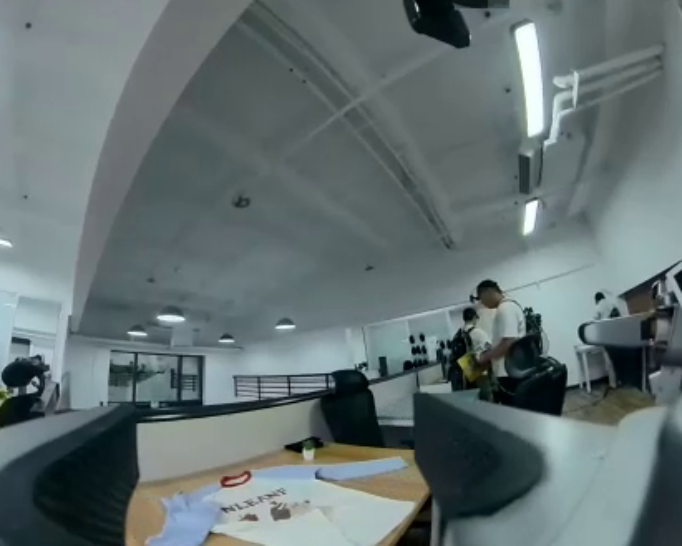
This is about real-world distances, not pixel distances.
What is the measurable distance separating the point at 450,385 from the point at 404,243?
3411 mm

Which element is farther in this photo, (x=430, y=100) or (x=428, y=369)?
(x=428, y=369)

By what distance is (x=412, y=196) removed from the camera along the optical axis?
3753 mm

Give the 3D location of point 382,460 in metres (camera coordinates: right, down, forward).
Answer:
(0.213, 0.789, 0.939)

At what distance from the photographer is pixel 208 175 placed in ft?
9.072

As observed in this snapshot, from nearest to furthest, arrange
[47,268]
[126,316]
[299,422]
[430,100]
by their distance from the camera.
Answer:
[299,422] → [430,100] → [47,268] → [126,316]

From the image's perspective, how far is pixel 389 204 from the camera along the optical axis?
4137 millimetres

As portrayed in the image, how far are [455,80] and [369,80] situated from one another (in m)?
0.907

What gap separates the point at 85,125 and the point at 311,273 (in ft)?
17.073

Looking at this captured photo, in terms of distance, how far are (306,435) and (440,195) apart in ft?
12.262

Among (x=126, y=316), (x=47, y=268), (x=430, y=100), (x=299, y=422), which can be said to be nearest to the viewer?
(x=299, y=422)

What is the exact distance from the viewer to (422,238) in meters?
5.442

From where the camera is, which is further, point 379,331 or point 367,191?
point 379,331

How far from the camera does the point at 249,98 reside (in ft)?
6.699

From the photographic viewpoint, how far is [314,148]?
280.3 cm

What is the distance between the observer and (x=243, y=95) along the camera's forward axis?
1989mm

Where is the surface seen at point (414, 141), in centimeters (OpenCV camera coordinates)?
(89.5, -151.3, 281.5)

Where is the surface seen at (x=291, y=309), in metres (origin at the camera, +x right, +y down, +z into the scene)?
(-1.281, 0.962, 6.445)

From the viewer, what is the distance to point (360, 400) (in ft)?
5.423

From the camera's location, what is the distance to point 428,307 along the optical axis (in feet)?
18.569

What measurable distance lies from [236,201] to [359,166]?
1.693m

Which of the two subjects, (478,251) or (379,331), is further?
(379,331)

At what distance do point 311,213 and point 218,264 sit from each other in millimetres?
2413
